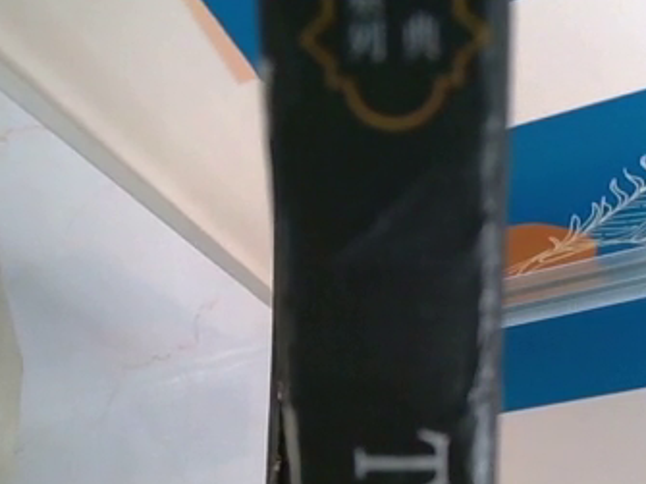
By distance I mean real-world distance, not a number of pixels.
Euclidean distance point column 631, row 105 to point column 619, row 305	280 mm.
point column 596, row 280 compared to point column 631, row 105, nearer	Point column 631, row 105.
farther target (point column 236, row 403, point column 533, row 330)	Point column 533, row 330.
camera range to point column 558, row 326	799 mm.
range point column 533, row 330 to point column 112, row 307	466 mm.
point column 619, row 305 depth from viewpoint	781 mm.
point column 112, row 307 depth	537 mm.
